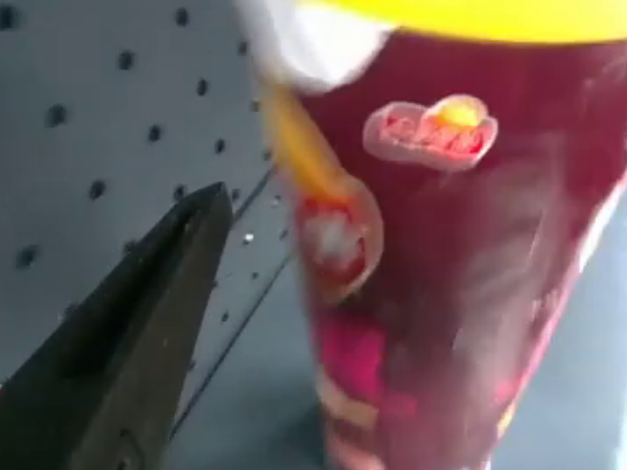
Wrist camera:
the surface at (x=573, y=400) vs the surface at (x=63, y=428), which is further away the surface at (x=573, y=400)
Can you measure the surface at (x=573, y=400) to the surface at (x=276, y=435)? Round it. roughly 11 centimetres
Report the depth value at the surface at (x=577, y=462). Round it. roughly 19 centimetres
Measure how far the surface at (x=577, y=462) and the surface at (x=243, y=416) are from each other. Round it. roughly 12 centimetres
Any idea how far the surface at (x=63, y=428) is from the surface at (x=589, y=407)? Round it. roughly 20 centimetres
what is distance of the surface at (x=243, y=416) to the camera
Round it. roughly 22 centimetres
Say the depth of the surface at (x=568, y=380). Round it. roughly 21 centimetres
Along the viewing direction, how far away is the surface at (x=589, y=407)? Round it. roughly 21 centimetres
